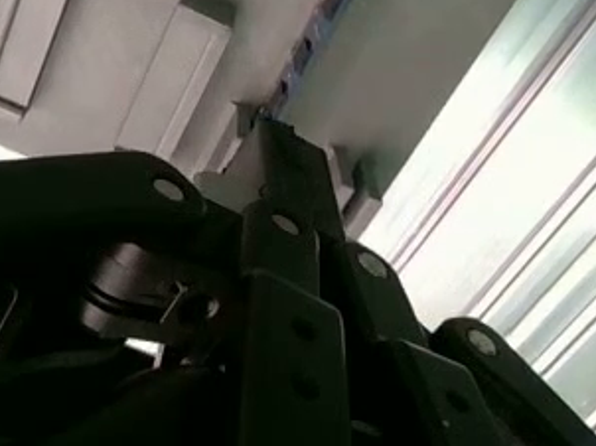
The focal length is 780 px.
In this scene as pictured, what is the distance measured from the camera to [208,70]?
233 mm

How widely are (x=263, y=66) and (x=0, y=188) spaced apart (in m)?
0.160

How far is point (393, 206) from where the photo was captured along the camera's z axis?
0.281 meters

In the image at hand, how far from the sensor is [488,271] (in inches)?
11.73

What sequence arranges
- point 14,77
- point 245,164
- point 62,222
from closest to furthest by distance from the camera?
1. point 62,222
2. point 245,164
3. point 14,77

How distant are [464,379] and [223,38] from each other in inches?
5.98

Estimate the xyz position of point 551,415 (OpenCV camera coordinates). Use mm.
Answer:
(35, 27, 113)

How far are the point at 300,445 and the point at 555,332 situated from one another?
25.9cm

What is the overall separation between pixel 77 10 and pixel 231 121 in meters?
0.058

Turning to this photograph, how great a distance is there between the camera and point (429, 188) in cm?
27.8

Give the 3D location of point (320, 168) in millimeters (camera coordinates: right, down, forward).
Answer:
(4, -11, 153)

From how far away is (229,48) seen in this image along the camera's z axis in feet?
0.792

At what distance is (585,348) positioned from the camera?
0.318 metres

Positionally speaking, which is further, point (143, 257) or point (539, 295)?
point (539, 295)

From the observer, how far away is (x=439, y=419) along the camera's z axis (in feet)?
0.294

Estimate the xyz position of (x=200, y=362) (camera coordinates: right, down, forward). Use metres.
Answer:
(-0.012, 0.017, 0.097)

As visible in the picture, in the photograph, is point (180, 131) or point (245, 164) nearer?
point (245, 164)

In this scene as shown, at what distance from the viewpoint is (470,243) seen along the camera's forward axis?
0.291 meters

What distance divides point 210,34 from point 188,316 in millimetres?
139

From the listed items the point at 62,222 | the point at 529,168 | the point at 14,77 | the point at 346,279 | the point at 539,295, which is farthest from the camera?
the point at 539,295

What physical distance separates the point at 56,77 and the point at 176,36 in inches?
1.73

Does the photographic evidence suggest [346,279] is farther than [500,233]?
No

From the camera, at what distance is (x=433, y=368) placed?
100 mm
